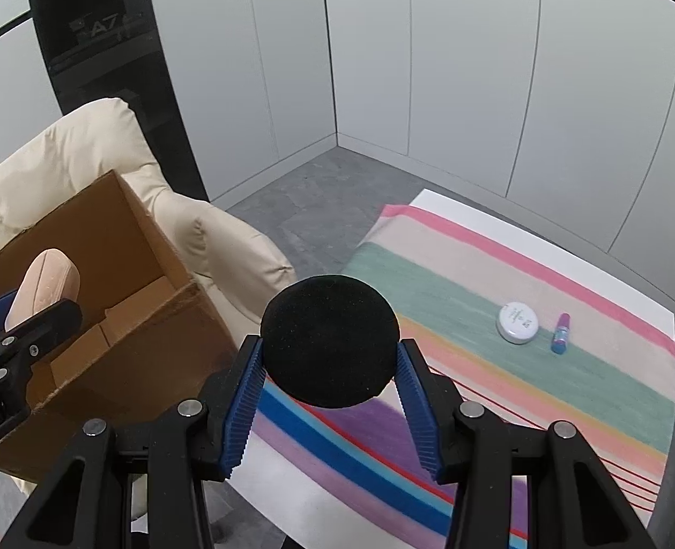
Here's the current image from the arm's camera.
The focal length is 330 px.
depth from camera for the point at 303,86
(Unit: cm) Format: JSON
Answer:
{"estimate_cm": 127.4}
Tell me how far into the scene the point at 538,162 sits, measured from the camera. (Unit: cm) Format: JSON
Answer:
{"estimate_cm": 95.2}
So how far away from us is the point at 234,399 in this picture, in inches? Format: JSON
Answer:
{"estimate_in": 3.2}
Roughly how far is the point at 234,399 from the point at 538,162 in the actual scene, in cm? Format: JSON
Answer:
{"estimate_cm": 121.4}
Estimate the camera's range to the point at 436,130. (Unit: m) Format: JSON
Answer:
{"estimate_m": 1.181}
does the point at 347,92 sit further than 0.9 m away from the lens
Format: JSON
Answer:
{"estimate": true}
